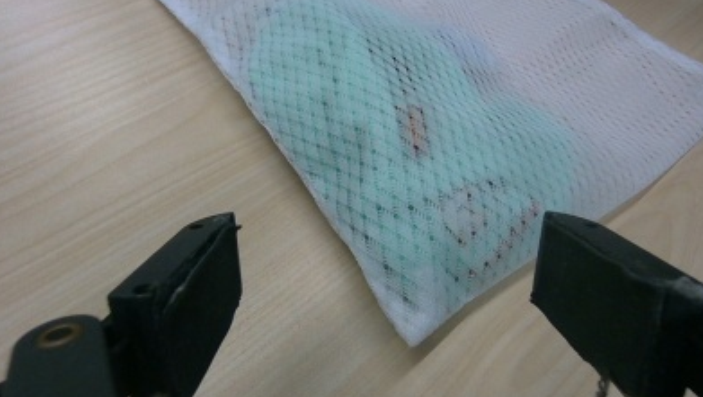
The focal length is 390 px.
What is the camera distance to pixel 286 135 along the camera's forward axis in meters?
0.178

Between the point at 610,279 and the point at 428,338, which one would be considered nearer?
the point at 610,279

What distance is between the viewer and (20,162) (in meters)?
0.177

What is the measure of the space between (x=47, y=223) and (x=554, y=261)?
188mm

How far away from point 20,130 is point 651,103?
13.81 inches

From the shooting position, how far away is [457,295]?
0.158 m

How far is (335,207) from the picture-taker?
16.5 centimetres

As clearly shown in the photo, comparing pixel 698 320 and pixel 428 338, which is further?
pixel 428 338

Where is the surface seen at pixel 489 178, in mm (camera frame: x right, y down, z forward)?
(63, -9, 178)

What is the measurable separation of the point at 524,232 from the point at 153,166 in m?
0.173

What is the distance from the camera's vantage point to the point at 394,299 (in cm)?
15.5

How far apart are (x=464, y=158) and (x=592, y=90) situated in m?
0.127

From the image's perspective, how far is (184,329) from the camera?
6.7cm

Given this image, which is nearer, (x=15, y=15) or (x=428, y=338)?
(x=428, y=338)

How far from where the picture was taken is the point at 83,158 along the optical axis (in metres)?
0.182

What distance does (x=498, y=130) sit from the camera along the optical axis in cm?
19.8

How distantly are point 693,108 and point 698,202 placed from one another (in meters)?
0.078

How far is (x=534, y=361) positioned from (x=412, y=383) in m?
0.050

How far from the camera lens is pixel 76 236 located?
16.1 centimetres

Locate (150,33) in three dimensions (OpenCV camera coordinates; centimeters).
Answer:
(-11.9, -9.8, 23.4)

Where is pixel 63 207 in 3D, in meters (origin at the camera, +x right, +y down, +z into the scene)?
(-0.123, 0.004, 0.168)

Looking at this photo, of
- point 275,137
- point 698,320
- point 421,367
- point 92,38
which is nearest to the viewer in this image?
point 698,320

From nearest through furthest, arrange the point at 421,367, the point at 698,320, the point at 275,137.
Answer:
the point at 698,320 < the point at 421,367 < the point at 275,137
